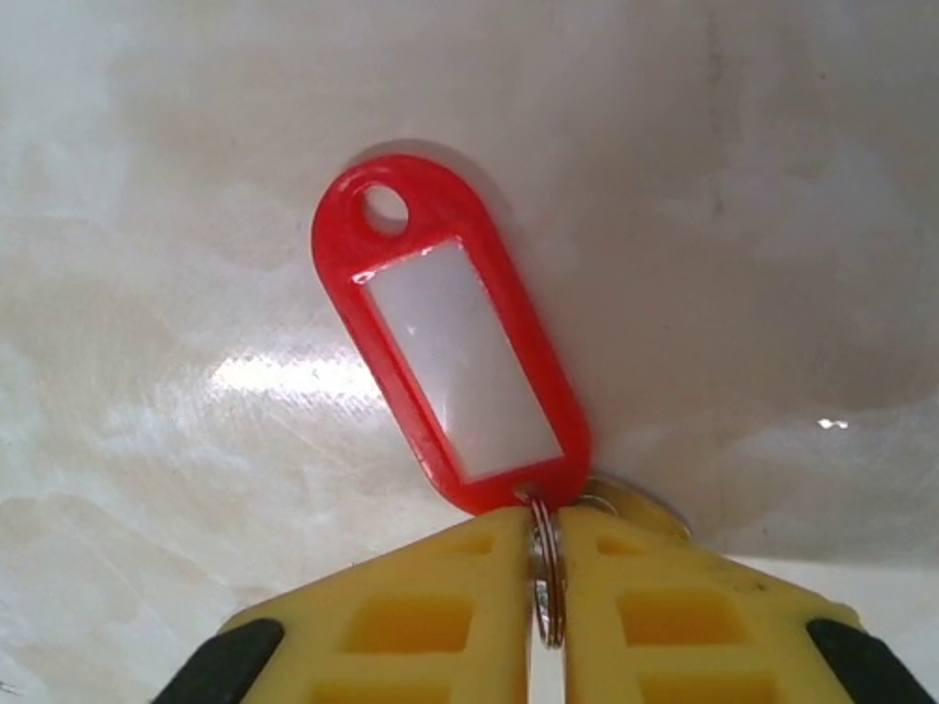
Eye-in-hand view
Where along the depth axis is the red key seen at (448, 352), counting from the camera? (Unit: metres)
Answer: 0.090 metres
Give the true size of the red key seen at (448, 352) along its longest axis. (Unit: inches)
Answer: 1.8 inches
